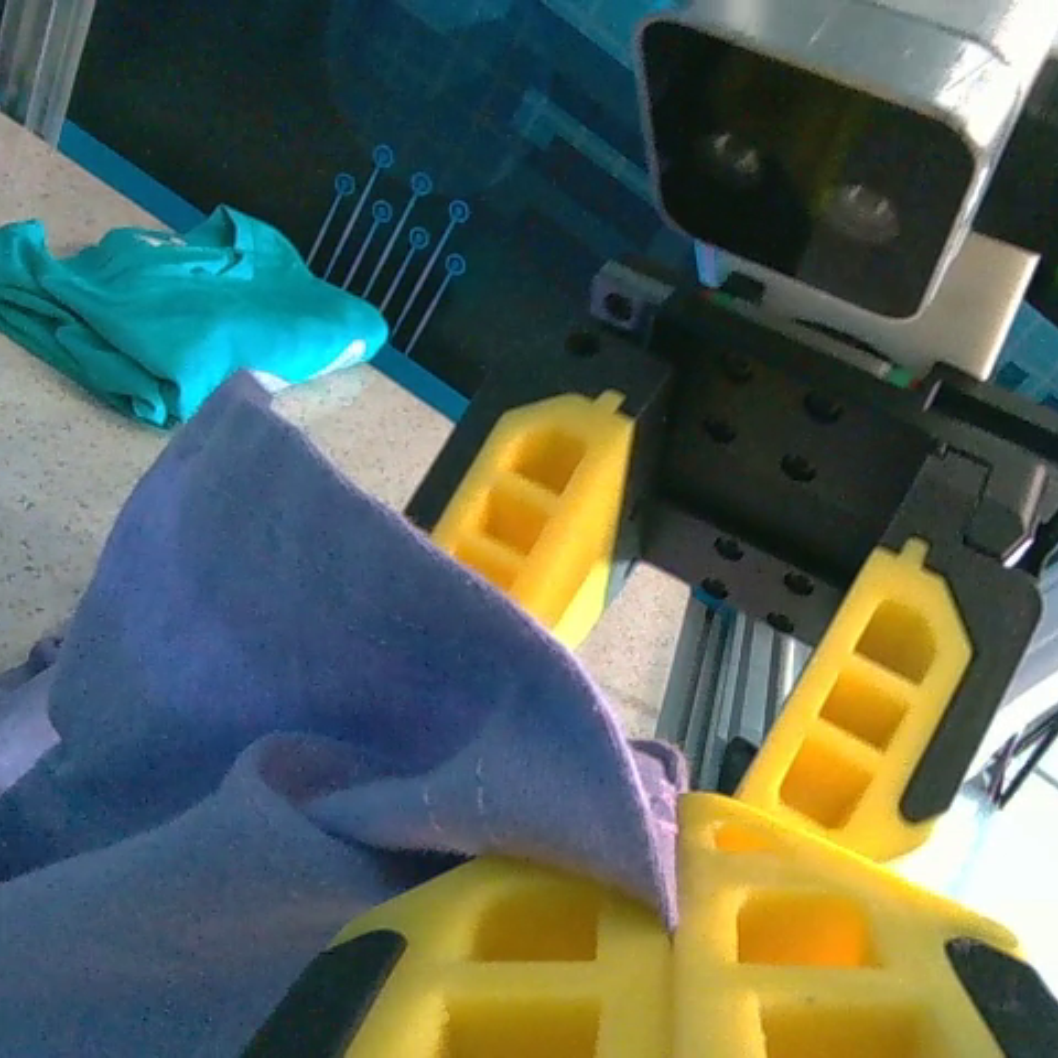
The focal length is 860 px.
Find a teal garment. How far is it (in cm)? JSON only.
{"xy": [148, 318], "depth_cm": 49.6}
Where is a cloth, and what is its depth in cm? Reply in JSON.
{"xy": [292, 706], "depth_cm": 9.9}
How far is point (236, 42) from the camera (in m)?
0.670
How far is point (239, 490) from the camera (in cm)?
10.1
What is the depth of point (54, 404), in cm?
47.4
